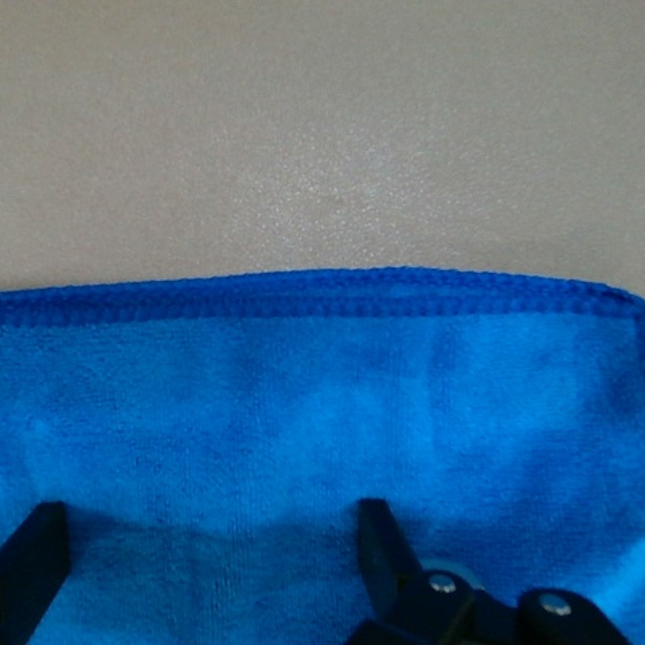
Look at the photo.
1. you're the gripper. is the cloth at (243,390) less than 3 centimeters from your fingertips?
No.
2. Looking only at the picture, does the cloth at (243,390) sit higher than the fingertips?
Yes.
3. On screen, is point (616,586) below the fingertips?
Yes.
